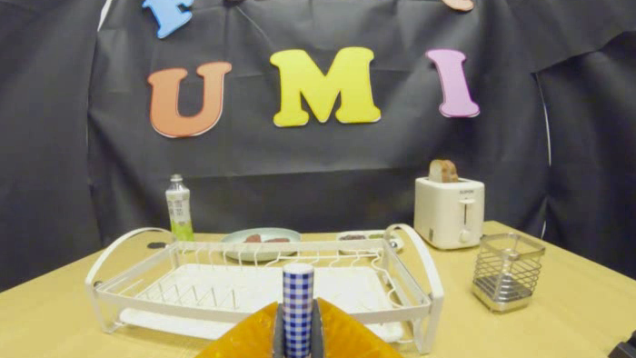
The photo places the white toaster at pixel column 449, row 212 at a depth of 59.4 centimeters.
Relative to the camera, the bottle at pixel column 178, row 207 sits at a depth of 63.7 centimeters.
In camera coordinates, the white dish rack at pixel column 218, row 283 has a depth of 43.8 centimeters.
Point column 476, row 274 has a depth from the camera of 38.5 centimeters.
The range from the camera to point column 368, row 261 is 54.7 centimeters.
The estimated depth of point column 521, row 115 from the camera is 92.3 centimeters.
